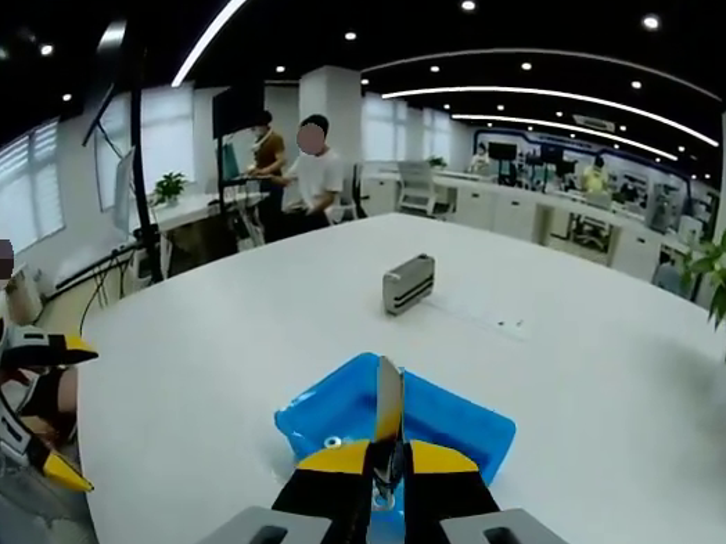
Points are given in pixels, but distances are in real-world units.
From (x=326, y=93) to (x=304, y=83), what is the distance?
531 millimetres

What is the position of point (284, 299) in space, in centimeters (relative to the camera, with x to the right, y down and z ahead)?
(-14.1, 4.8, 51.3)

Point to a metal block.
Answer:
(406, 283)

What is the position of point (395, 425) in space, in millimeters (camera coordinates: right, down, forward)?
(9, 47, 80)

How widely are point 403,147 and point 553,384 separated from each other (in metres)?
6.126

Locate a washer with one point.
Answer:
[333, 442]

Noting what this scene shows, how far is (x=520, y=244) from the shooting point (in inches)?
32.50

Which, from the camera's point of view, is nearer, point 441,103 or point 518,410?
point 518,410

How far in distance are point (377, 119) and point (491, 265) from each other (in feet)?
18.041

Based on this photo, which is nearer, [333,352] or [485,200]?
[333,352]

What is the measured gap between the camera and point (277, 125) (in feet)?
13.921

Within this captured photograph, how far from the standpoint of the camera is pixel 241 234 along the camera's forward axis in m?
2.276

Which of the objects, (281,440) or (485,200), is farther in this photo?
(485,200)

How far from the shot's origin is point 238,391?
30.3 centimetres

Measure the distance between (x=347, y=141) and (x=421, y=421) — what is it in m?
4.218

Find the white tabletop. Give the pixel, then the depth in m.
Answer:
(218, 361), 0.350 m

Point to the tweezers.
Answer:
(387,397)

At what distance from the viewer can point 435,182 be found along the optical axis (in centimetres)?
280.0

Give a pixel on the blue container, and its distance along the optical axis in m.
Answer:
(473, 433), 0.215 m

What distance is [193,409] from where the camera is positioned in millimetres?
270

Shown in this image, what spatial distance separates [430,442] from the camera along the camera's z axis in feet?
0.767

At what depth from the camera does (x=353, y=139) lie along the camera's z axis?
400.3cm
